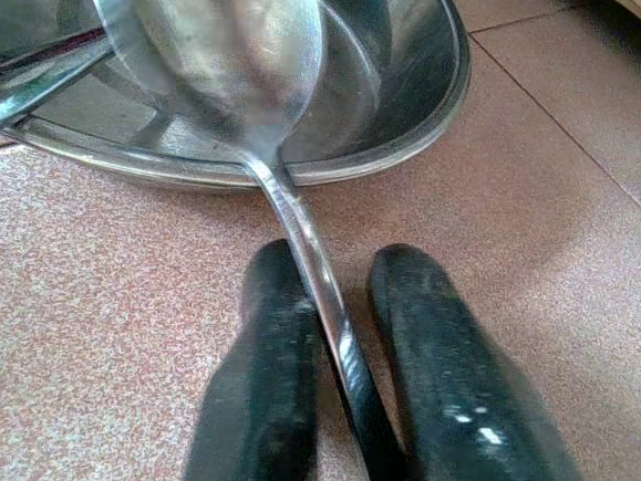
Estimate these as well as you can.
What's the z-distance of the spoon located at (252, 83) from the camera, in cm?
10.3
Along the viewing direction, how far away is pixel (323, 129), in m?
0.145
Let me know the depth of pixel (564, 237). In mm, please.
165
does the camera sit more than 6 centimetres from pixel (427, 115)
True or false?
true
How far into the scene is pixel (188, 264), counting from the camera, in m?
0.111
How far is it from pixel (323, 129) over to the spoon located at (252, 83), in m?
0.044
